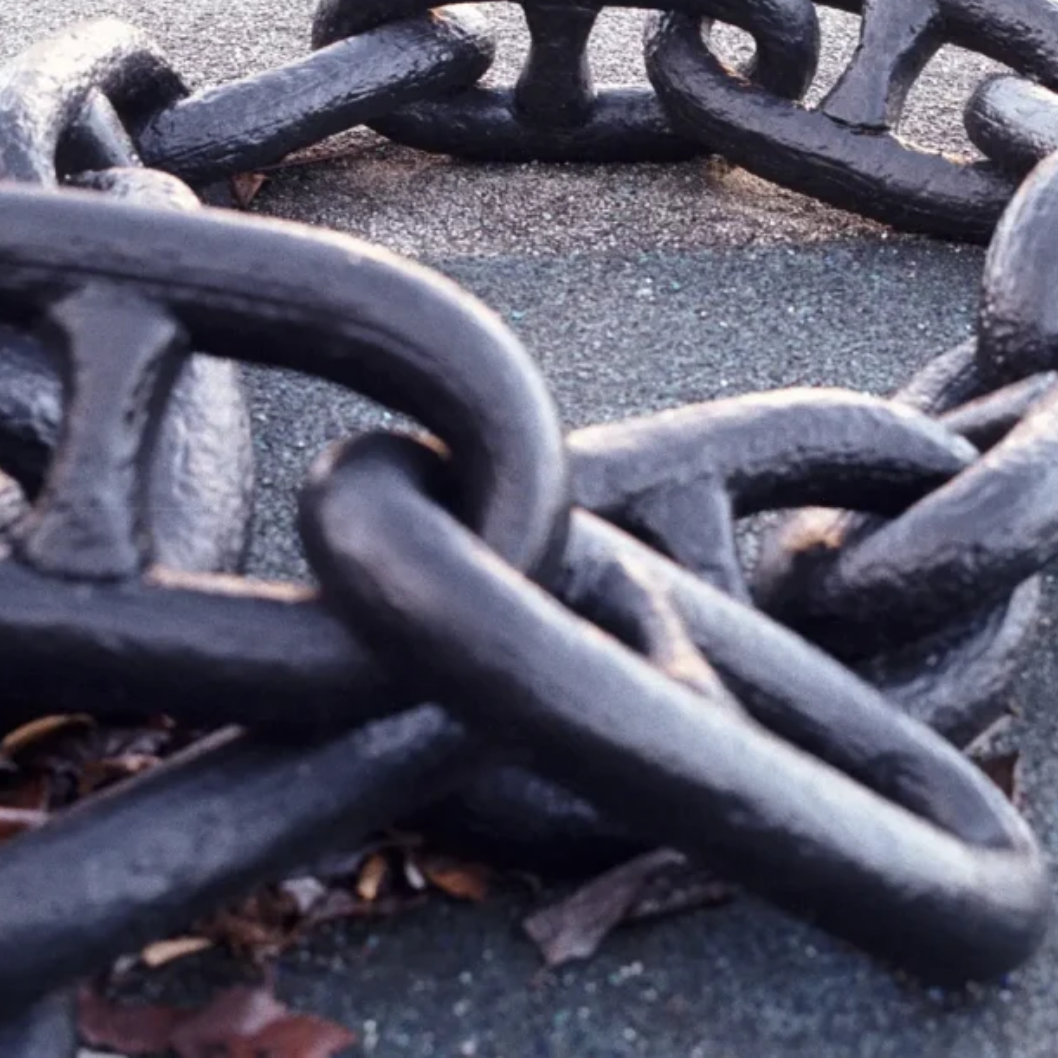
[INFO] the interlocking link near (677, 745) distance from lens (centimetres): 99
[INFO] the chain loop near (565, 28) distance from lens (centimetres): 168
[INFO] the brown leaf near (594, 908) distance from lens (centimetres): 115
